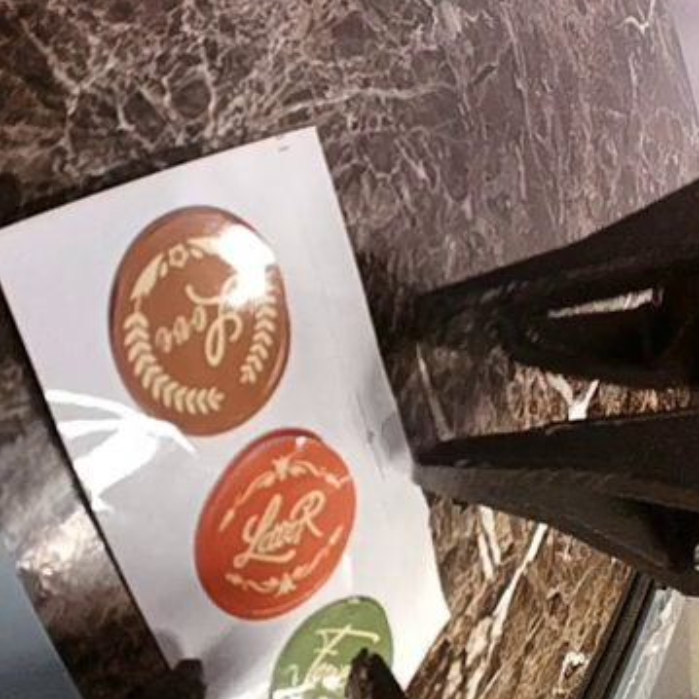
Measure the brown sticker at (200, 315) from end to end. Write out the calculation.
Actual span ~ 3.3 cm
Endpoints: (200, 207), (200, 433)
Apparent span = 433 - 207 = 226 px
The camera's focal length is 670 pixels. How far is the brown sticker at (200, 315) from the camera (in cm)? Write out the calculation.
Distance from the camera = focal length * actual span / apparent span = 670 * 3.3 / 226 = 9.8 cm
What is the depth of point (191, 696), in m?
0.08
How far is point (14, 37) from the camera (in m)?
0.08
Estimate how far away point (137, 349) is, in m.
0.09
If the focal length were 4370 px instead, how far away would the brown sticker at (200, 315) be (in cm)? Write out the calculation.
Distance from the camera = focal length * actual span / apparent span = 4370 * 3.3 / 226 = 63.8 cm
